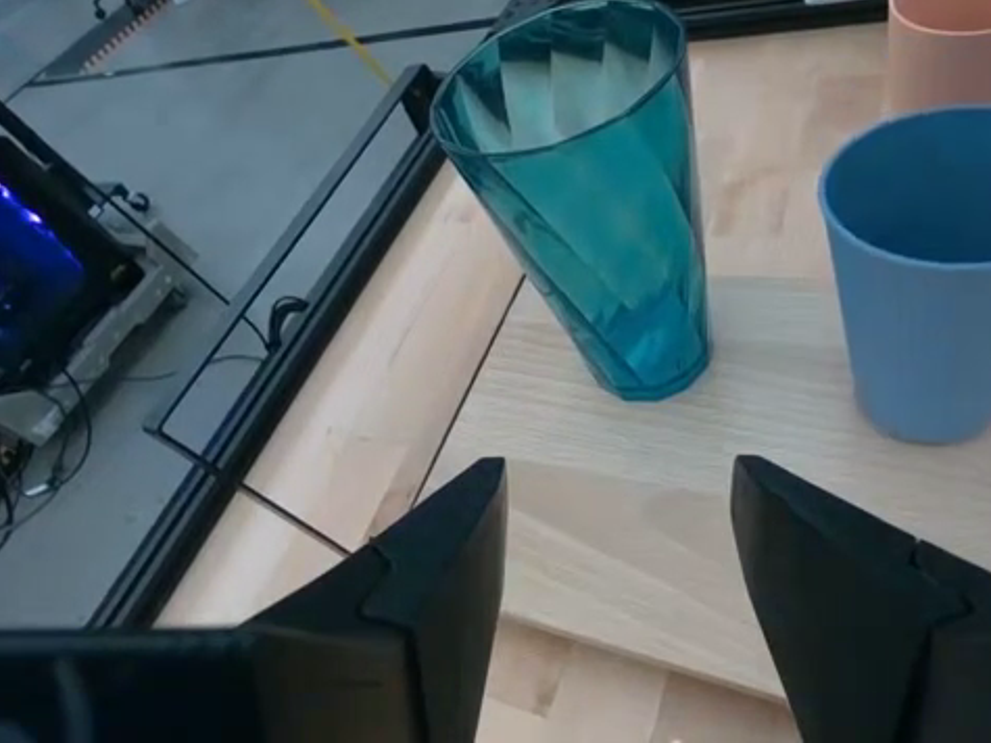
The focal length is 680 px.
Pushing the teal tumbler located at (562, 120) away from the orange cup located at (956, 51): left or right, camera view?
left

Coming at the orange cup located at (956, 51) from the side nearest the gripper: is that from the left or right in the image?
left

